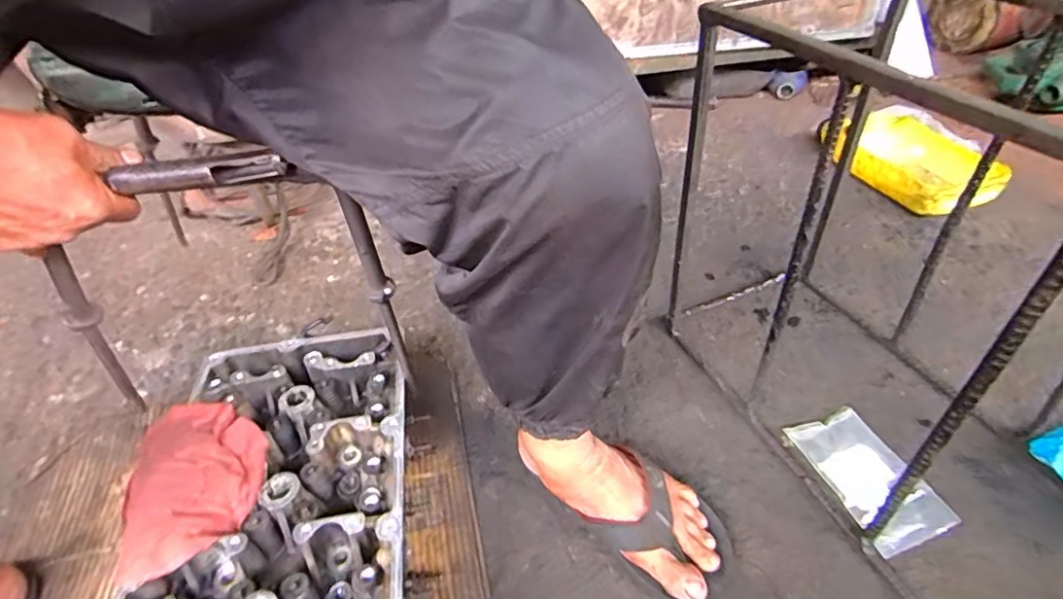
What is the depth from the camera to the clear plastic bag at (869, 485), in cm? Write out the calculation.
Edges: (783, 428), (960, 522)
True span parallel to the image plane: about 21.9 cm
Span in pixels = sqrt((960 - 783)^2 + (522 - 428)^2) = 200 px
Focal length: about 570 px
Depth = focal length * true span / span in pixels = 570 * 21.9 / 200 = 62.4 cm
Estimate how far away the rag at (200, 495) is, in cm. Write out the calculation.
Edges: (198, 402), (134, 589)
True span parallel to the image plane: about 17.8 cm
Span in pixels = sqrt((198 - 134)^2 + (589 - 402)^2) = 198 px
Depth = focal length * true span / span in pixels = 570 * 17.8 / 198 = 51.2 cm
